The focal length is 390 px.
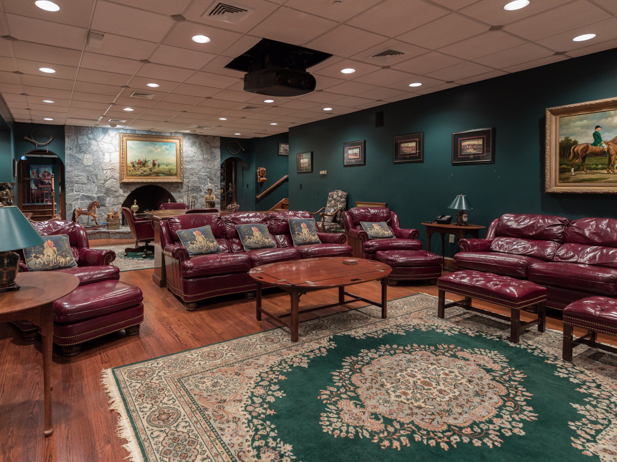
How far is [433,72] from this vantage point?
524 centimetres

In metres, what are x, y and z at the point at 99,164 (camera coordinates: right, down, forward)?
(-5.48, -1.75, 10.33)

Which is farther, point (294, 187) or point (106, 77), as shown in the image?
point (294, 187)

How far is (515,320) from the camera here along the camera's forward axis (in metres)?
3.20

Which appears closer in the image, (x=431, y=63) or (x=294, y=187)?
(x=431, y=63)

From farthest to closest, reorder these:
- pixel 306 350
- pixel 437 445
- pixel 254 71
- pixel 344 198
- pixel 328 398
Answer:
1. pixel 344 198
2. pixel 254 71
3. pixel 306 350
4. pixel 328 398
5. pixel 437 445

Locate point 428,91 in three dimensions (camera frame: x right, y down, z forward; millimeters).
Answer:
(1984, -2304, 6286)

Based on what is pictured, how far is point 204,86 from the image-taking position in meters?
5.98

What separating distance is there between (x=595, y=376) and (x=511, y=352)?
0.56 meters

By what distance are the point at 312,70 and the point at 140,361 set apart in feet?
13.2

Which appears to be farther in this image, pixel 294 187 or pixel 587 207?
pixel 294 187

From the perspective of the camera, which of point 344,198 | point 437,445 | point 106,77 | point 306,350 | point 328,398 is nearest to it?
point 437,445

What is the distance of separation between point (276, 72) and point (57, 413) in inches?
144

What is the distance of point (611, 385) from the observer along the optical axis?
2514 millimetres

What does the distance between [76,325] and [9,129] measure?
6.89 m

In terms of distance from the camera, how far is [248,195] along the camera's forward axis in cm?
1311

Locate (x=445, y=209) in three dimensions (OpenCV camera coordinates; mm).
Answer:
(2267, -364, 6309)

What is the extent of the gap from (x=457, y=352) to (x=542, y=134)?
11.5 feet

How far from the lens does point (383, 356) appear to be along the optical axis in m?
2.98

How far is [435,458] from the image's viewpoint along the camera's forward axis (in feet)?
6.05

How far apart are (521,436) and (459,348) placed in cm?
113

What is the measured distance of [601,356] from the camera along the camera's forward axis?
9.67 ft

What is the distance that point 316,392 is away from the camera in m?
2.46
